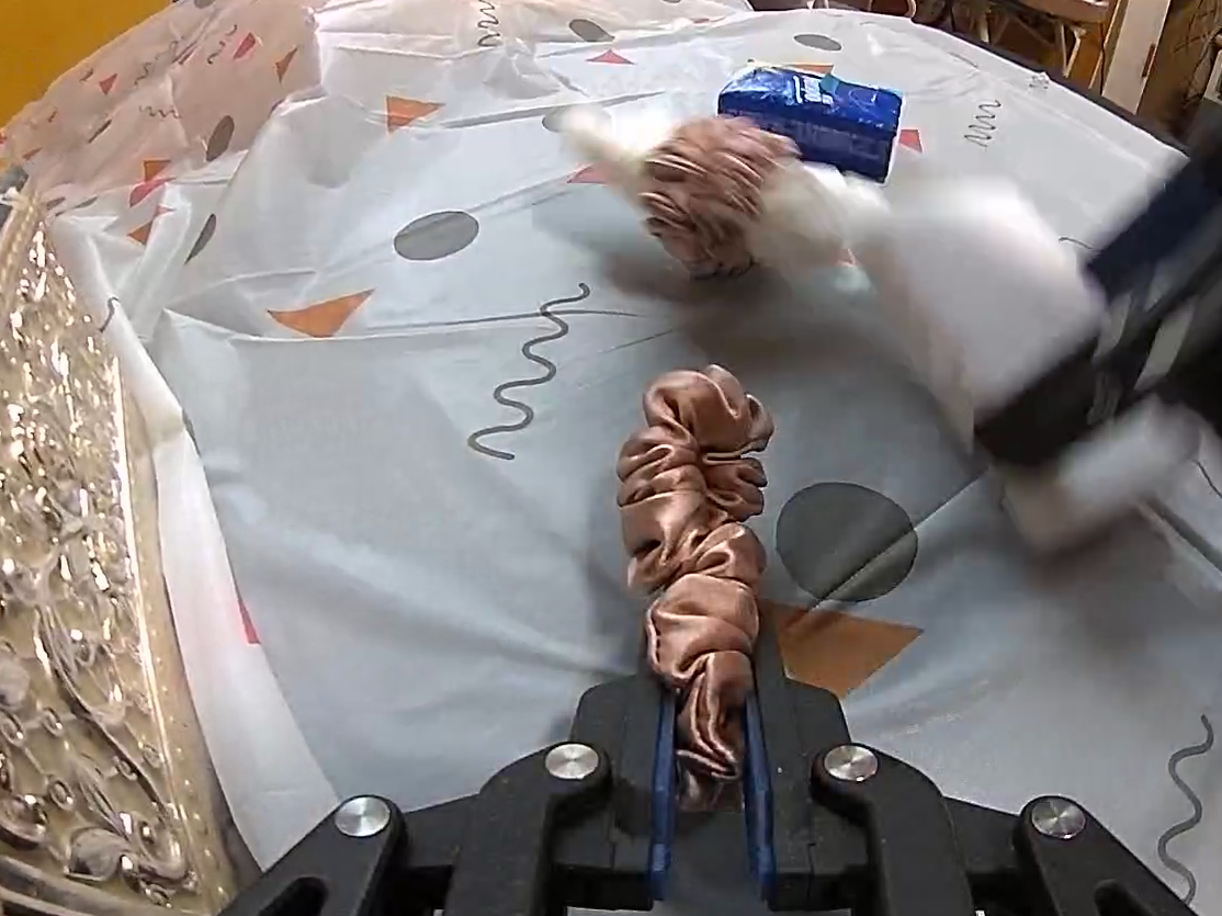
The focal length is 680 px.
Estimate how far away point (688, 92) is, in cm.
30.6
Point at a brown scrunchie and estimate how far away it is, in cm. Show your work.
Pixel: (692, 482)
Endpoints: (628, 583), (755, 589)
Span in pixels = √((755 - 628)² + (589 - 583)²) = 127 px
True span ≈ 2.2 cm
Distance = focal length × true span / span in pixels = 680 × 2.2 / 127 = 11.8 cm
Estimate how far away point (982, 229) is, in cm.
13.0
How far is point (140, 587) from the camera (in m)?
0.092
